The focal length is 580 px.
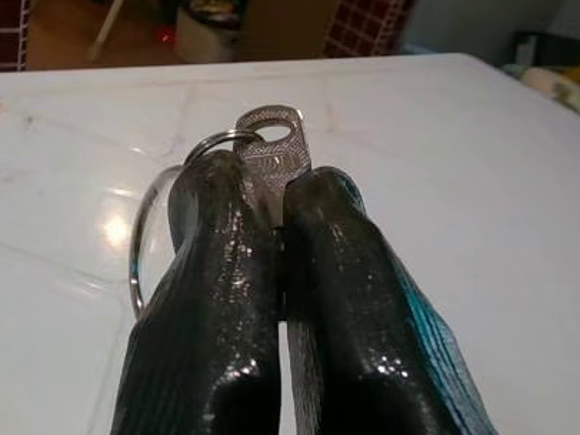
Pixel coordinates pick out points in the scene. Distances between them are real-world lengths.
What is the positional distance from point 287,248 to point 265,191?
0.013 metres

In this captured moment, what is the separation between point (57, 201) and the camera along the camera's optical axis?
244 millimetres

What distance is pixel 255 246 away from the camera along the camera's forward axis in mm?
73

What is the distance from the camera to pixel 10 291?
19.6cm

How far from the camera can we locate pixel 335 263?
0.232 feet

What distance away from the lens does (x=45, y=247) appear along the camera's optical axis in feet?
0.718

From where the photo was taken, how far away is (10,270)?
0.204 metres

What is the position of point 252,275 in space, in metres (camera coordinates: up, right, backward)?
(-0.007, -0.005, -0.068)

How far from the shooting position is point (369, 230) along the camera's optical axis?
0.077m

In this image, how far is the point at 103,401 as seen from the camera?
175 mm

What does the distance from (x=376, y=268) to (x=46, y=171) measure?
8.92 inches

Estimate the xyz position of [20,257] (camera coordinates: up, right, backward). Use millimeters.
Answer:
(-15, -101, -211)

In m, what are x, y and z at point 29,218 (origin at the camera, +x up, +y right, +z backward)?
(-0.001, -0.107, -0.229)

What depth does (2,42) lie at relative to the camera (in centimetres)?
73.2

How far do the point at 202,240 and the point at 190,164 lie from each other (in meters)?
0.030
